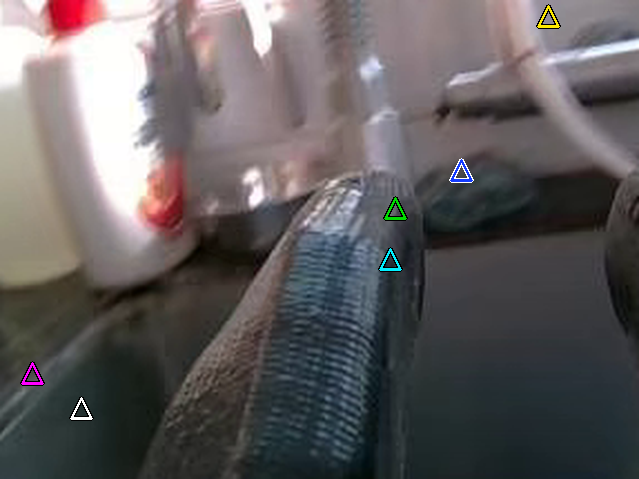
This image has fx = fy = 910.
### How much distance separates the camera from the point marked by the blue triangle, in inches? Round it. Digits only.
19

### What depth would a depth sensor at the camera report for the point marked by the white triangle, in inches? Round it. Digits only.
17

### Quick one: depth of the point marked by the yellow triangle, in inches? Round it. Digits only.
18

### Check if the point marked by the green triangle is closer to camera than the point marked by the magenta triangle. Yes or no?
Yes

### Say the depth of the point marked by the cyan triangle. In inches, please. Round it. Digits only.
3

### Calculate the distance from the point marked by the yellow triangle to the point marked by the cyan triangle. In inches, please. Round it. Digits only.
17

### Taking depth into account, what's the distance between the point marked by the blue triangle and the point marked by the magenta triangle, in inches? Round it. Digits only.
9

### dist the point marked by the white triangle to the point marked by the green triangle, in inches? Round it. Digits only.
15

